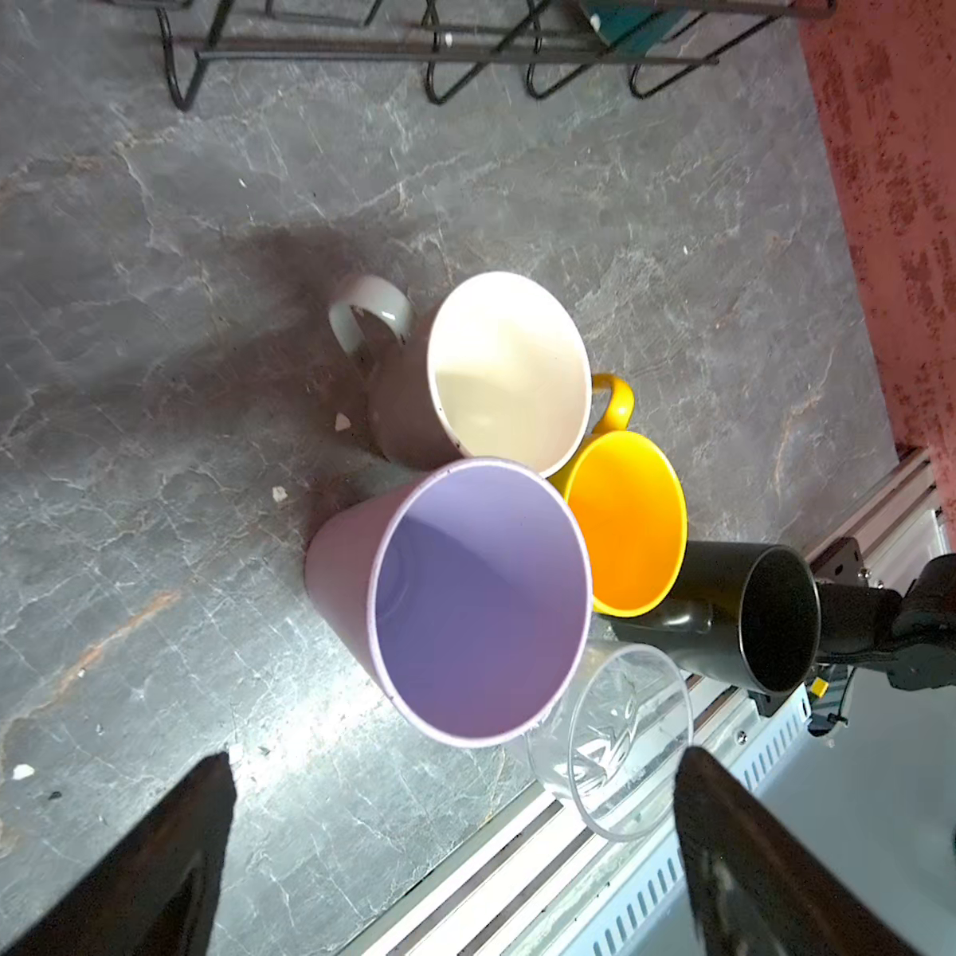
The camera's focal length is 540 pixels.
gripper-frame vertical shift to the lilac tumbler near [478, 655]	down by 3 inches
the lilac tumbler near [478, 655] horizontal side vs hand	right
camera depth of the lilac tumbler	8 inches
